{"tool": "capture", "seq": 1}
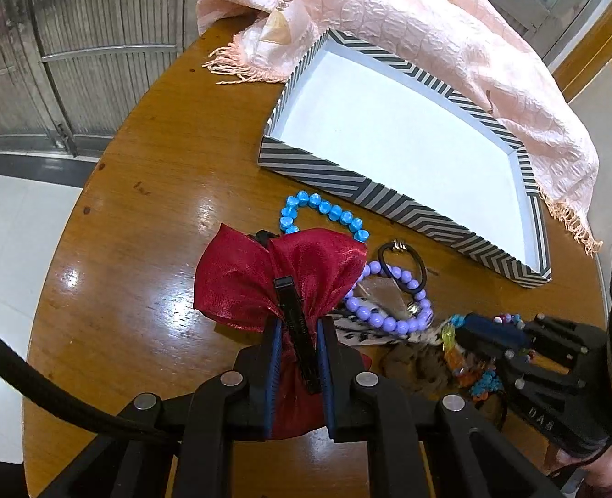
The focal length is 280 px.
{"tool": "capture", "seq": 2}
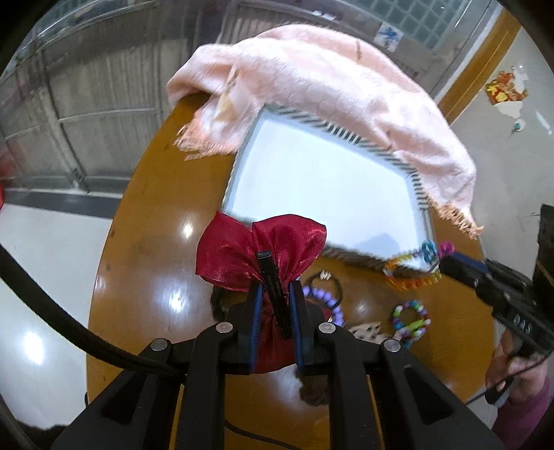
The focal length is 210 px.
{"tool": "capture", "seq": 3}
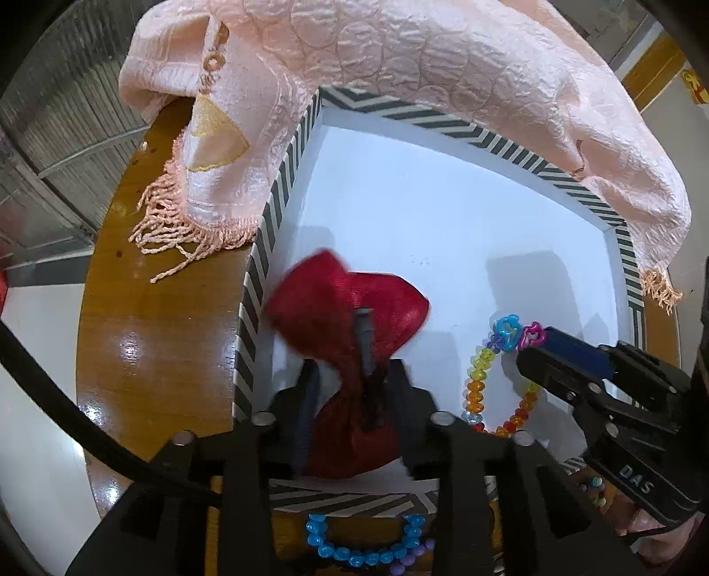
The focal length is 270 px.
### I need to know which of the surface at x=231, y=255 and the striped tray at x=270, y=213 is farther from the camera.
the surface at x=231, y=255

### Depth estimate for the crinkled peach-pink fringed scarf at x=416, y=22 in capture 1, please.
24.4 centimeters

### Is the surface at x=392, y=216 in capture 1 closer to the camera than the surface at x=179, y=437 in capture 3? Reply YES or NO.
NO

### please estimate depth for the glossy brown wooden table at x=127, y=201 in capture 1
17.7 centimeters

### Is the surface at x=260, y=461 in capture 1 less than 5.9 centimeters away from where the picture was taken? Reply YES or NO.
NO

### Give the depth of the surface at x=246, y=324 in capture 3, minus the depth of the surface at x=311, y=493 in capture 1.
-3.5 centimeters

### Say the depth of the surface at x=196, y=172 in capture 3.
11.7 centimeters

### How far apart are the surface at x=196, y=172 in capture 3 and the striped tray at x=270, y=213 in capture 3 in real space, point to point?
5.6 centimeters

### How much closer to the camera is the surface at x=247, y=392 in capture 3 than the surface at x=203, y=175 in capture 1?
10.0 centimeters

